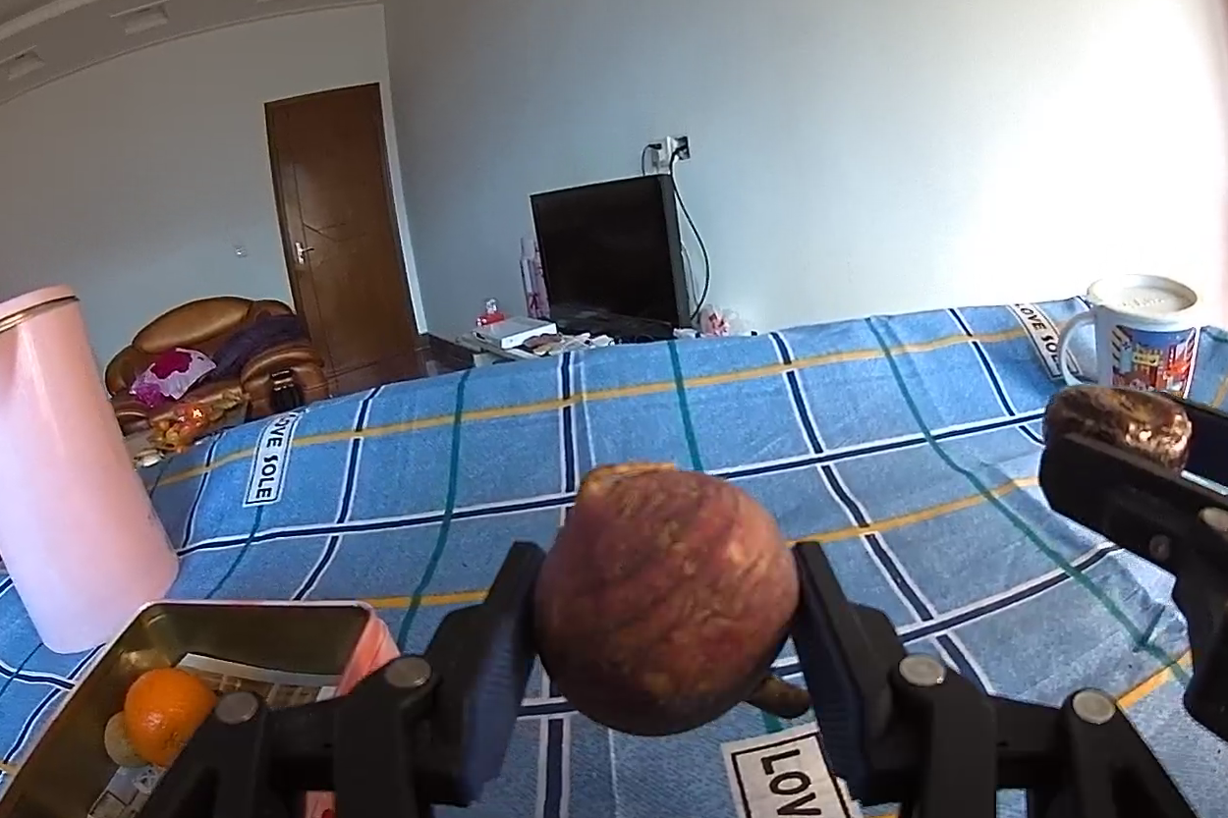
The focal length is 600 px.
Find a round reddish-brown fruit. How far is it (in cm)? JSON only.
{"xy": [668, 597], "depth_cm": 8.5}
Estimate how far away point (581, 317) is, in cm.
207.1
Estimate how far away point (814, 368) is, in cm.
41.1
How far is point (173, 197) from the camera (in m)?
2.773
